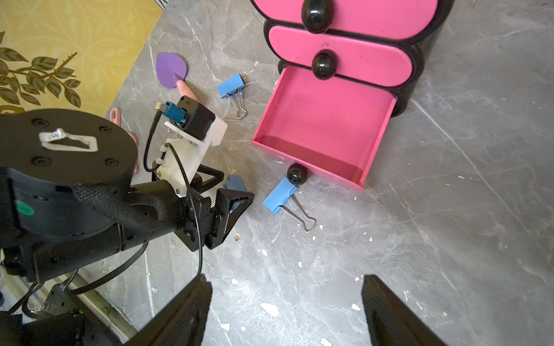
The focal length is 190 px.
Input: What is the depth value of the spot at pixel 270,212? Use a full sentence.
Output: The camera is separated from the spot at pixel 270,212 by 0.302 meters.
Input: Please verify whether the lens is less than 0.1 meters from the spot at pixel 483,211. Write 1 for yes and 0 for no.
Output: 0
